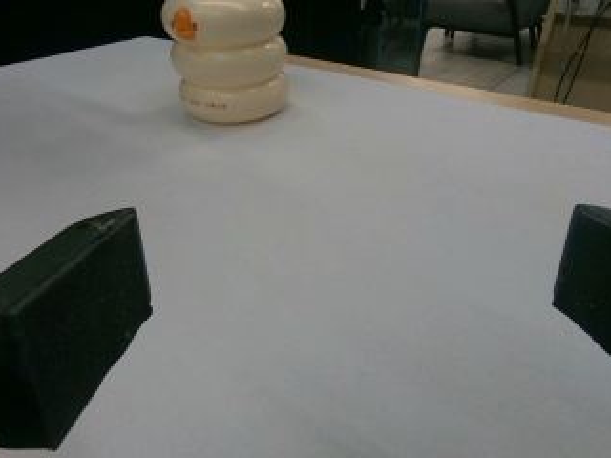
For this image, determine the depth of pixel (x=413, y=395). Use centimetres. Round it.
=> 16
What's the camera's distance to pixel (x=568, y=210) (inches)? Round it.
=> 10
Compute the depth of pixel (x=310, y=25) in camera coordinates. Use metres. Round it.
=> 1.45
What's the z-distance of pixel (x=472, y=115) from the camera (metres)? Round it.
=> 0.38
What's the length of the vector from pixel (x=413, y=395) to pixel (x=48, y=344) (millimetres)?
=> 131
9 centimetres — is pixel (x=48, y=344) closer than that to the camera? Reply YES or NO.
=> YES
